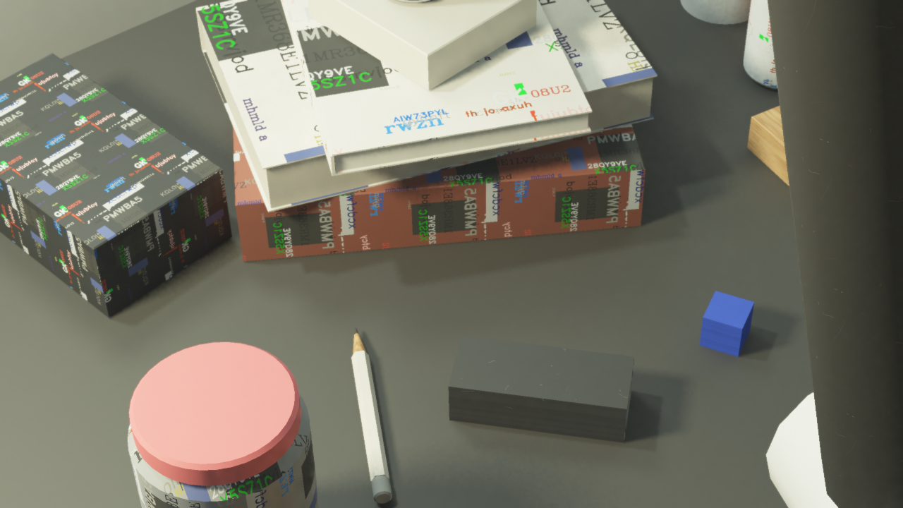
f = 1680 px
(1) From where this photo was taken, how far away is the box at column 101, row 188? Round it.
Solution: 99 centimeters
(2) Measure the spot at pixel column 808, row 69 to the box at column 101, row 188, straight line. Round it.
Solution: 55 centimeters
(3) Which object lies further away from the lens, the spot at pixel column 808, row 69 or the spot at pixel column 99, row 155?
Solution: the spot at pixel column 99, row 155
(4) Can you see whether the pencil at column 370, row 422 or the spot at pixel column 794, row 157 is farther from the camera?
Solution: the pencil at column 370, row 422
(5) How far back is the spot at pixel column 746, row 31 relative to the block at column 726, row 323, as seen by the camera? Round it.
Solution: 24 centimeters
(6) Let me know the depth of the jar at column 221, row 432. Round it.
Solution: 76 centimeters
